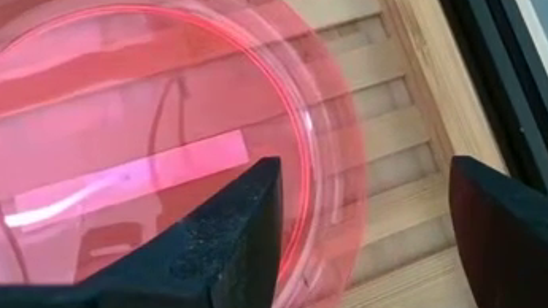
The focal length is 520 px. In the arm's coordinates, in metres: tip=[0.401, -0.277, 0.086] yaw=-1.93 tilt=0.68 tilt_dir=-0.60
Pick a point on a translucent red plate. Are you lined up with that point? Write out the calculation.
Translucent red plate: pixel (113, 70)
Going straight down, the gripper lands at: (315, 202)
Gap right in the picture: about -0.072 m
Gap up in the picture: about 0.042 m
Picture right, in the arm's axes = (cos(yaw), sin(yaw)) = (cos(-1.93), sin(-1.93)) = (-0.352, -0.936)
Picture up, in the arm's axes = (-sin(yaw), cos(yaw)) = (0.936, -0.352)
Move = gap right * picture right + gap up * picture up = -0.072 * (-0.352, -0.936) + 0.042 * (0.936, -0.352) = (0.065, 0.053) m
Goal = tip + move = (0.401, -0.277) + (0.065, 0.053) = (0.466, -0.224) m
Length of the move = sqrt(0.065^2 + 0.053^2) = 0.084 m
Lined up (within 0.02 m)? 0.084 >= 0.02, so no
